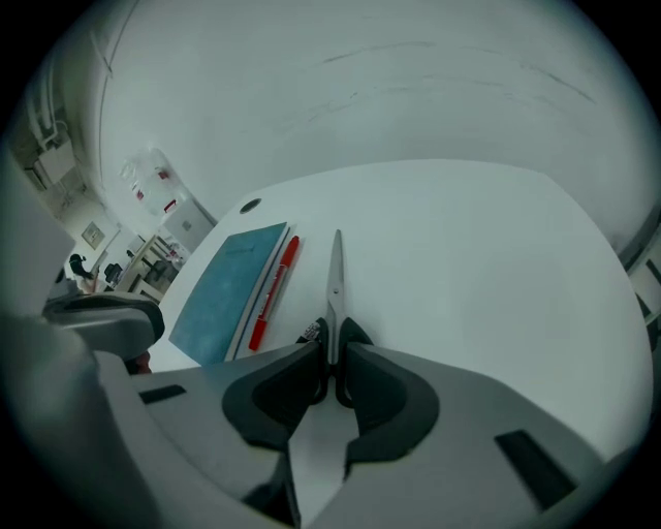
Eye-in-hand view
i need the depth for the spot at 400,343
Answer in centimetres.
10.8 centimetres
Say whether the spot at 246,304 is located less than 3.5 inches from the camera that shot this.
nope
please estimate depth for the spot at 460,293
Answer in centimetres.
11.4 centimetres
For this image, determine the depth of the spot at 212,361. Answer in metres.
0.121 metres
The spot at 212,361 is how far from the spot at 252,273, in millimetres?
109 millimetres
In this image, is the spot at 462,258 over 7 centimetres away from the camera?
yep
